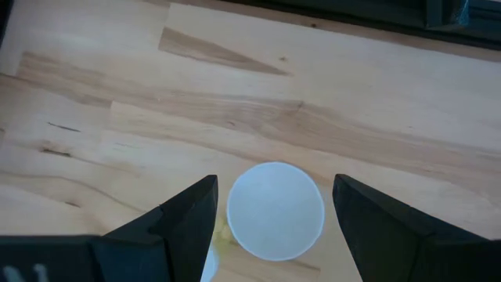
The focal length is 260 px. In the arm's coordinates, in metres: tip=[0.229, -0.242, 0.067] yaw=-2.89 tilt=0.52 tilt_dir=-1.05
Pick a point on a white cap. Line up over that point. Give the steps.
White cap: pixel (275, 211)
Going straight down, the gripper lands at: (279, 185)
Gap right in the image ≈ -0.002 m
Gap up in the image ≈ -0.011 m
Image right, in the arm's axes = (cos(yaw), sin(yaw)) = (cos(-2.89), sin(-2.89)) = (-0.969, -0.249)
Image up, in the arm's axes = (-sin(yaw), cos(yaw)) = (0.249, -0.969)
Move = gap right × image right + gap up × image up = -0.002 × (-0.969, -0.249) + (-0.011) × (0.249, -0.969) = (-0.001, 0.011) m
Target = tip + move = (0.229, -0.242) + (-0.001, 0.011) = (0.228, -0.231) m
Distance to move = √((-0.001)² + 0.011²) = 0.011 m
Lined up to begin with (within 0.02 m)? 0.011 < 0.02, so yes
